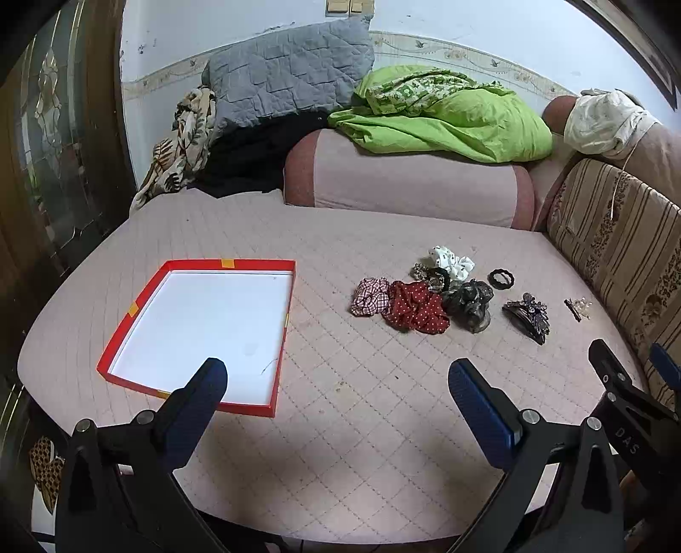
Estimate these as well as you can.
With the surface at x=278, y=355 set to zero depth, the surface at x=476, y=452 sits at -10.1 centimeters.
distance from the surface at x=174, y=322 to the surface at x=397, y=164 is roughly 65.4 centimeters
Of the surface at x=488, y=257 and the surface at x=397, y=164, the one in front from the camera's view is the surface at x=488, y=257.
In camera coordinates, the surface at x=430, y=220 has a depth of 67.6 centimeters.
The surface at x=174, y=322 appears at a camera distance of 34.5 centimeters.
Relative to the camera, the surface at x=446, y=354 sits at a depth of 33.8 centimeters.
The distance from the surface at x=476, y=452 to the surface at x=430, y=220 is 59.3 centimeters.
